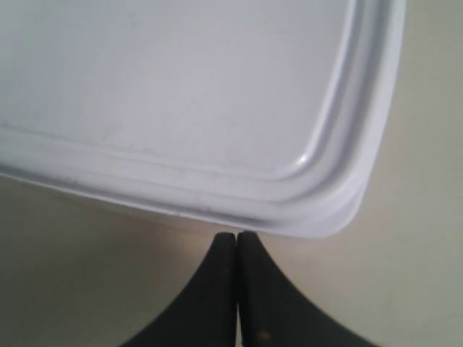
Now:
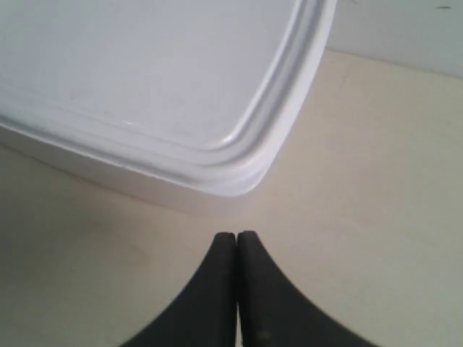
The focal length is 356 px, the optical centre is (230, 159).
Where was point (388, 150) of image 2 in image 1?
out of view
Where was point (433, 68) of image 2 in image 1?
out of view
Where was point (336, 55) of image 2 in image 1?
out of view
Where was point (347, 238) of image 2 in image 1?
out of view
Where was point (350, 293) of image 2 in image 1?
out of view
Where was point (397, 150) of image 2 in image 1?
out of view
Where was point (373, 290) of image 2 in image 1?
out of view
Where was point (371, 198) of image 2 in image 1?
out of view
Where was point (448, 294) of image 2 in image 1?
out of view
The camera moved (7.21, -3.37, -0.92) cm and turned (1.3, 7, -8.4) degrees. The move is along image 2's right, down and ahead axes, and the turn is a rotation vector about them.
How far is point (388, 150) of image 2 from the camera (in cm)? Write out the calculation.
In image 1: out of view, so can't triangulate
Estimated depth ≈ 19.4 cm
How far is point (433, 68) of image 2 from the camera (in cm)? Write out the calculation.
In image 1: out of view, so can't triangulate
Estimated depth ≈ 21.0 cm
